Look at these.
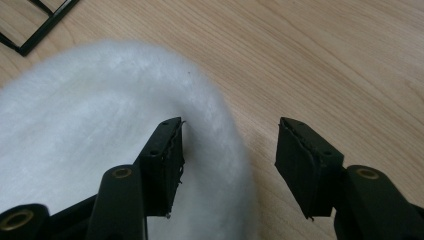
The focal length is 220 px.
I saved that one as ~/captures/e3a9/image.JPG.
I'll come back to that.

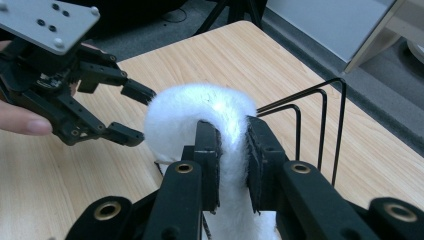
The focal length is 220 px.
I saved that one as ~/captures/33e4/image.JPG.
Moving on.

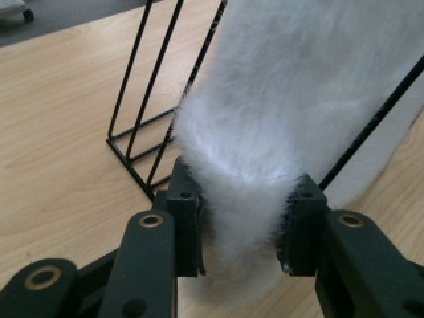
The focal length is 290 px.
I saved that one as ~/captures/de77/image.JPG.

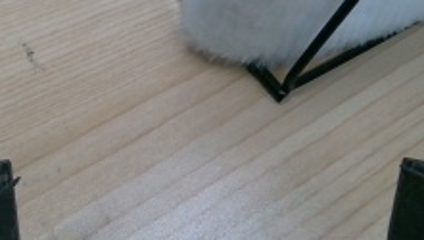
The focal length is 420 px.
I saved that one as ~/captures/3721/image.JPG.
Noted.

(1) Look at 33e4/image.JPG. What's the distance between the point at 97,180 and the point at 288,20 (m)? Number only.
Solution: 1.560
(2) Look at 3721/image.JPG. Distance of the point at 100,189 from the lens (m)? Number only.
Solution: 0.125
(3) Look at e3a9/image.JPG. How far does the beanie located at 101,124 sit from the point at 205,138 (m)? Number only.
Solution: 0.068
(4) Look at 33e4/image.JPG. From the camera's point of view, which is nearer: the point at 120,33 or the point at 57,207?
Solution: point at 57,207
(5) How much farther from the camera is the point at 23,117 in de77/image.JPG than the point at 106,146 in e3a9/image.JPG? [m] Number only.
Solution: 0.119
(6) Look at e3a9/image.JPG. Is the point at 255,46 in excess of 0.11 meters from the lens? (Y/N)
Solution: Y.
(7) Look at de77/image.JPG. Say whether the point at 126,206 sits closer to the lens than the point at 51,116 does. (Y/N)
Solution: Y.
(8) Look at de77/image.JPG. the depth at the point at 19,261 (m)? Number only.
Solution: 0.177
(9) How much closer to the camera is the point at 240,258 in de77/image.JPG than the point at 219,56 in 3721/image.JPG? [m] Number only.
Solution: 0.059
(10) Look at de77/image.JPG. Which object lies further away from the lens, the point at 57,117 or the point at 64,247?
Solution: point at 57,117
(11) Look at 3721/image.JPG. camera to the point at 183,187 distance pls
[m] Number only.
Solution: 0.129
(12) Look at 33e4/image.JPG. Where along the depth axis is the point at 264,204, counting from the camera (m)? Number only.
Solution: 0.078
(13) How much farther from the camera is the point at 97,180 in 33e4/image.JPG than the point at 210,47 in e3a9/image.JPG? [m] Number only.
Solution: 0.149
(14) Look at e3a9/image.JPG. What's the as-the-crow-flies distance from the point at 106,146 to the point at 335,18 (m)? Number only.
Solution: 0.174
